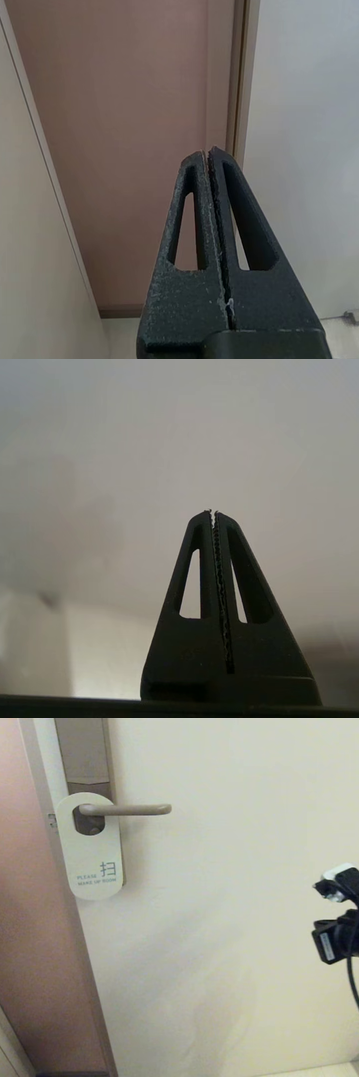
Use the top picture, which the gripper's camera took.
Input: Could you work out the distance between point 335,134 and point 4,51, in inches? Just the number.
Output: 17.9
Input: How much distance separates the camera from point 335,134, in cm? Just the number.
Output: 52.4
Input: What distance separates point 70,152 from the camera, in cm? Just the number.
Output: 59.9
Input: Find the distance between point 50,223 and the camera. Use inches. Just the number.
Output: 19.3
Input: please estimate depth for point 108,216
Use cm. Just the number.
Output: 68.8
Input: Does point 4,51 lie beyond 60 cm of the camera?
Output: No.
